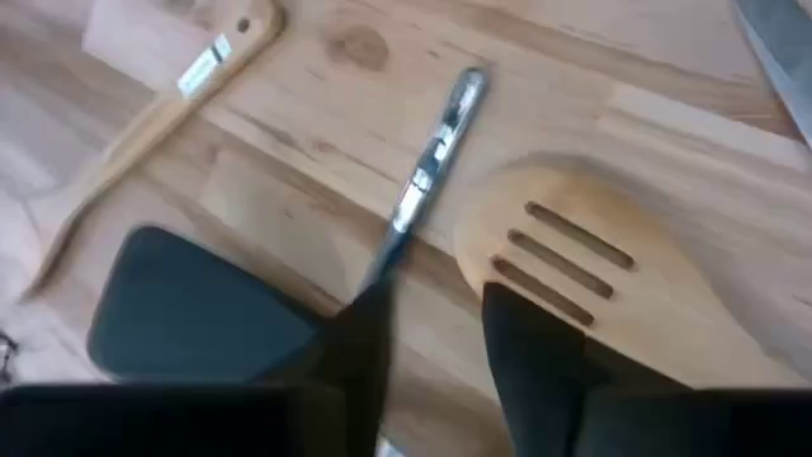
With the wooden handle seen at (251, 27) and the turner seen at (556, 239) compared, the object at the smaller distance from the fingertips is the turner.
Direction to move the gripper sideways, toward the silver metal knife seen at (777, 19): right.
The depth of the wooden handle seen at (251, 27) relative to the silver metal knife seen at (777, 19), from the camera's perspective: farther.
best vertical move in the frame to get away from the silver metal knife seen at (777, 19): down
